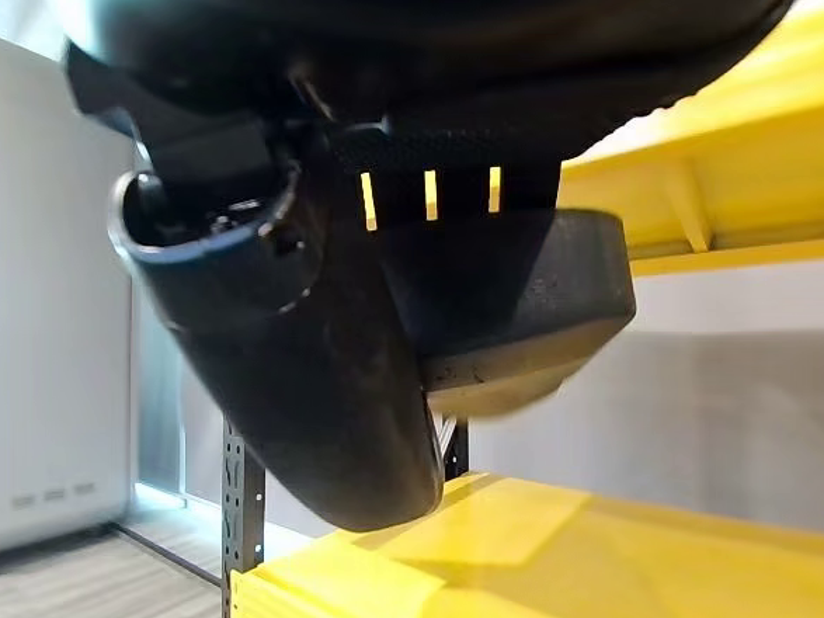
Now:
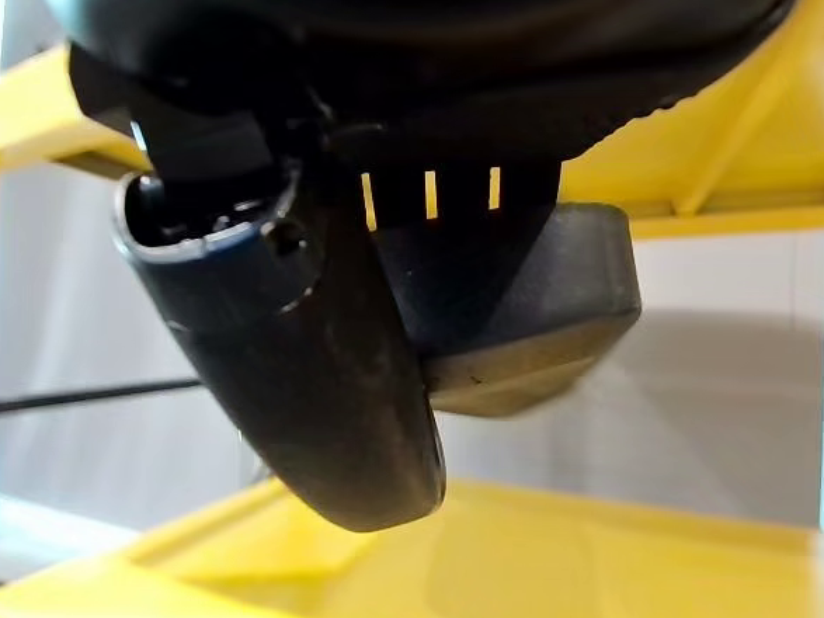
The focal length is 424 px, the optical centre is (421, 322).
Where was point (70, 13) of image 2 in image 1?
on the gripper
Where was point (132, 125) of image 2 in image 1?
on the gripper
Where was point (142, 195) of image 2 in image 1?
on the gripper
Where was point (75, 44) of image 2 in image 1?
on the gripper
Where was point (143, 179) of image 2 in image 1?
on the gripper
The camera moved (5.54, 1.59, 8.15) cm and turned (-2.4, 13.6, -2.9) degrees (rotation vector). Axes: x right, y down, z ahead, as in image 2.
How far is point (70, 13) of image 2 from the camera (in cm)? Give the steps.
In image 1: it moves with the camera, so can't triangulate
Depth ~ 4.5 cm
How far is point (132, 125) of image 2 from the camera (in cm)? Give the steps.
In image 1: it moves with the camera, so can't triangulate
Depth ~ 5.5 cm
